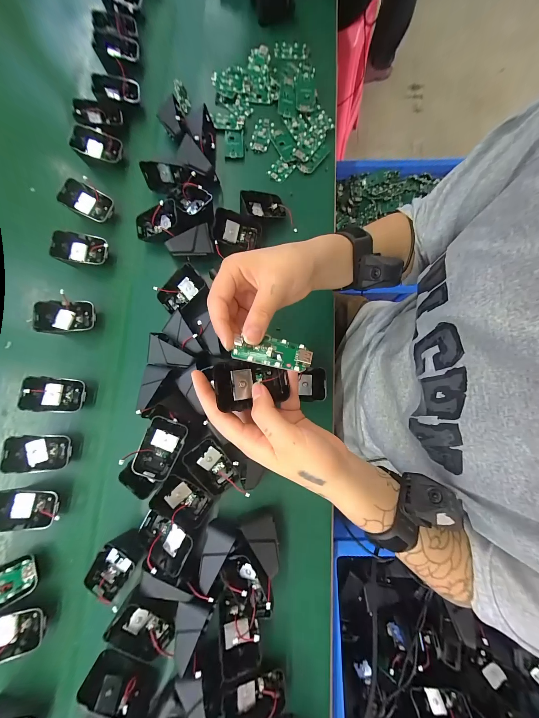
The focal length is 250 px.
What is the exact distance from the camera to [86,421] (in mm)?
367

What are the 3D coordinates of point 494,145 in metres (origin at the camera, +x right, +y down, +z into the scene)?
(0.208, -0.197, 0.231)

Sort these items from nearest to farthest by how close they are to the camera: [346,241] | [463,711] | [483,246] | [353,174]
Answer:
[483,246]
[346,241]
[463,711]
[353,174]

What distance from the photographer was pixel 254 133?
423 mm

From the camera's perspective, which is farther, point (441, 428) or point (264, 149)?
point (264, 149)

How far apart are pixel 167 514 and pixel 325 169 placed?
56.2 cm

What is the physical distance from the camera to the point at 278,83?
426mm

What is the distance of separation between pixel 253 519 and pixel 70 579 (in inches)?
9.82

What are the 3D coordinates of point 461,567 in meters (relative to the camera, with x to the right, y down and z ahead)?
(0.181, 0.197, 0.236)

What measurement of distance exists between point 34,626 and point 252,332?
0.44 meters

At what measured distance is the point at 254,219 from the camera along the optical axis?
0.36 m

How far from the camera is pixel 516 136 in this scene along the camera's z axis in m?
0.20

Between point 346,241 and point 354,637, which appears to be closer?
point 346,241

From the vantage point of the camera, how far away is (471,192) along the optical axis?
240mm

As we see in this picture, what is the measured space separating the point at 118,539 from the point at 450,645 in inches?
20.39

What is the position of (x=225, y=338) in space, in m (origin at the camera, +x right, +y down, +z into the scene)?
(-0.036, -0.016, 0.202)

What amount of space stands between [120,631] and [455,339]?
462 mm

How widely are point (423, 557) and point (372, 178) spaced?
2.882 feet

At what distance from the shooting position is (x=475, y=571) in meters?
0.23

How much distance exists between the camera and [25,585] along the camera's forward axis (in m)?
0.30

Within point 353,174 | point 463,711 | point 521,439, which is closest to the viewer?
point 521,439

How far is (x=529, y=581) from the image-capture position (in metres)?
0.19

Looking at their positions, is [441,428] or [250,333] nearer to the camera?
[250,333]
